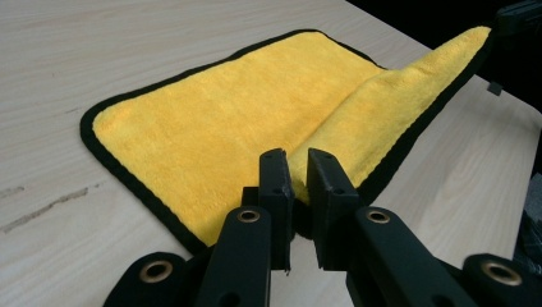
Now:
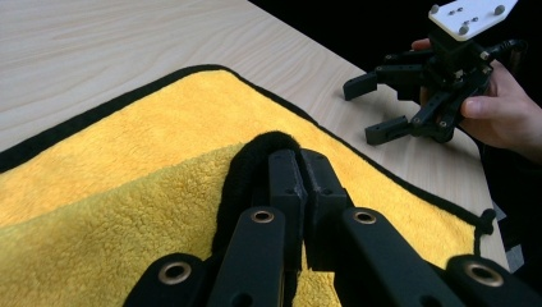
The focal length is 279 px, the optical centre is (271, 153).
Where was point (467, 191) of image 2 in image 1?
[510, 137]
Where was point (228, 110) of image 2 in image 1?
[333, 62]
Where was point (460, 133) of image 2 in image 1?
[525, 105]
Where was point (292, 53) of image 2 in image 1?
[379, 37]
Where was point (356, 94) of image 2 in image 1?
hidden
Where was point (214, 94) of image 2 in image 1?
[325, 53]
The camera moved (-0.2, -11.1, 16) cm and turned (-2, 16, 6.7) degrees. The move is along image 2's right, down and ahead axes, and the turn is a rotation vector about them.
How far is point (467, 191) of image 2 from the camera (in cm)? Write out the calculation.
Match in image 1: (510, 137)
Lens distortion: small
Corrected for the turn = (510, 137) rotated by (2, -16, -6.7) degrees = (396, 111)
Disparity in y = 111 - 191 = -80 px
Pixels from centre = 111 - 153 = -42 px
Depth = (focal length * move down - pixels from centre * move ahead) / disparity = (279 * (-11.1) - (-42) * 16) / (-80) = (-3096.9 - (-672)) / (-80) = -2424.9 / (-80) = 30.3 cm
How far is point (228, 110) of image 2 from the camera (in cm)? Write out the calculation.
Match in image 1: (333, 62)
Lens distortion: small
Corrected for the turn = (333, 62) rotated by (2, -16, -6.7) degrees = (243, 51)
Disparity in y = 51 - 110 = -59 px
Pixels from centre = 51 - 153 = -102 px
Depth = (focal length * move down - pixels from centre * move ahead) / disparity = (279 * (-11.1) - (-102) * 16) / (-59) = (-3096.9 - (-1632)) / (-59) = -1464.9 / (-59) = 24.8 cm
